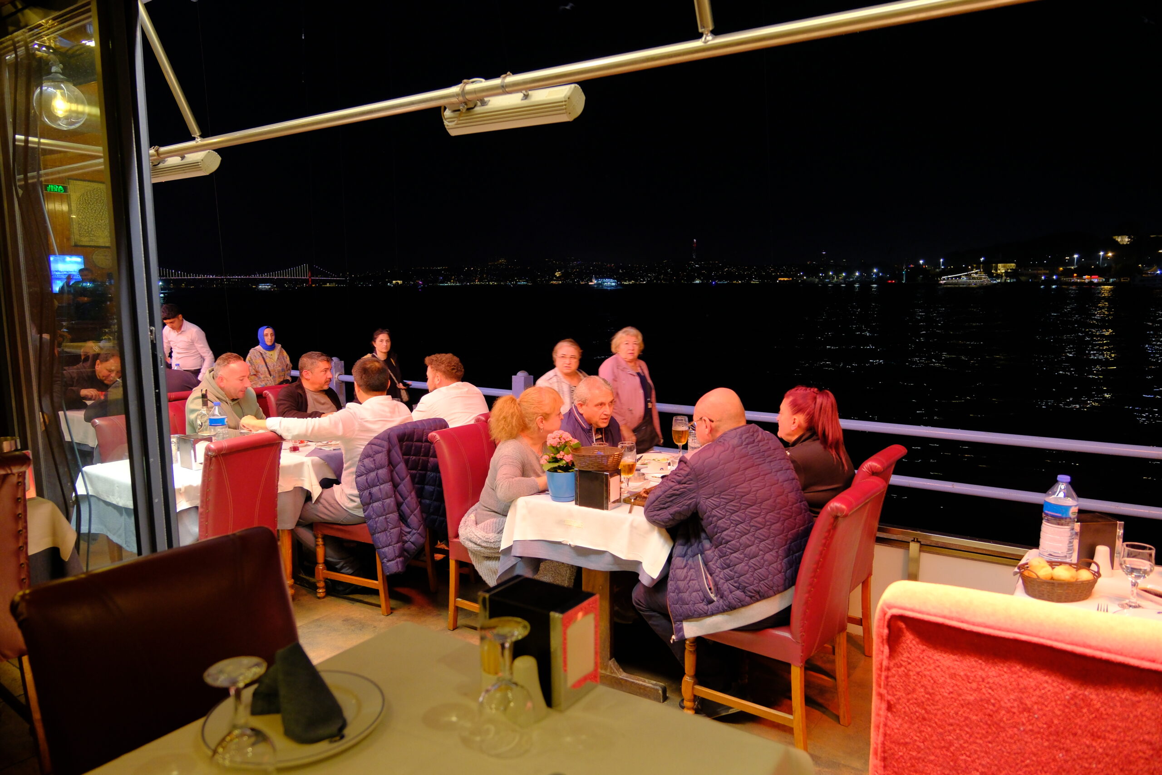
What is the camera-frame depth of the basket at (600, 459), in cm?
316.7
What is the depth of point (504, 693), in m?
1.062
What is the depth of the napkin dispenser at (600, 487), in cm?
331.6
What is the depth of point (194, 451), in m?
4.262
